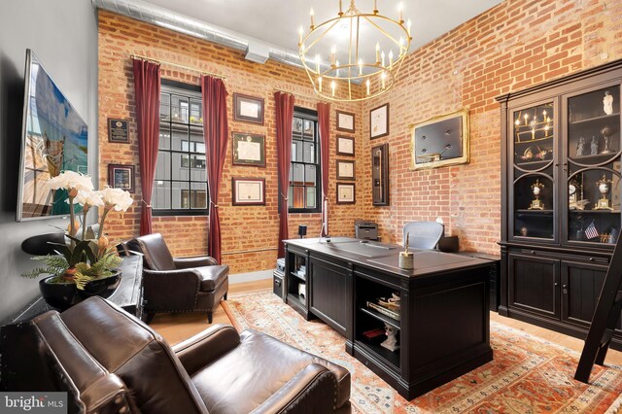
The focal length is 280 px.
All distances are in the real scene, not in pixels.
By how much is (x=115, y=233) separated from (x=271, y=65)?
3527 millimetres

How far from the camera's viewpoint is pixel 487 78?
3646 millimetres

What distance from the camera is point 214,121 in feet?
13.8

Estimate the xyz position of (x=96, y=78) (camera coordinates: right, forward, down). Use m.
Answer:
(-2.70, 3.53, -1.62)

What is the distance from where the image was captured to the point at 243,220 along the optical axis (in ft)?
14.9

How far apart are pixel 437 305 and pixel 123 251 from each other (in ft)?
9.53

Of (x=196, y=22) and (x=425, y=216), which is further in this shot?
(x=425, y=216)

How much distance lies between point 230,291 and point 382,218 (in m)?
2.96

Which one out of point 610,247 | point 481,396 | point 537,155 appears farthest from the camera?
point 537,155

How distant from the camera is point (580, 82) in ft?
8.65

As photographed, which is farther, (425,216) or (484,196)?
(425,216)

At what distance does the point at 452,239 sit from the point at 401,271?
2.36m

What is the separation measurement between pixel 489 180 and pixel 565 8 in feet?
6.31

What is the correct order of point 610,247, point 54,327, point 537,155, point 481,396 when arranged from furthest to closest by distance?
1. point 537,155
2. point 610,247
3. point 481,396
4. point 54,327

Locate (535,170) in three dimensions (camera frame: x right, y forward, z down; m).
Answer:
(2.40, 2.99, -0.39)

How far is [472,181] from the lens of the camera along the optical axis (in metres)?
3.80

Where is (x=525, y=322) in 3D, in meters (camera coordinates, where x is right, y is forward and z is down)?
(2.29, 3.00, 1.23)

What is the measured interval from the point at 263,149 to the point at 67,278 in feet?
11.9

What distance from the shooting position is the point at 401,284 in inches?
74.4

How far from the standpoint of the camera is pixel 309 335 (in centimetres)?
271

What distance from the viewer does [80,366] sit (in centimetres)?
67

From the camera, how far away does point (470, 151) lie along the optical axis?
3.83 meters
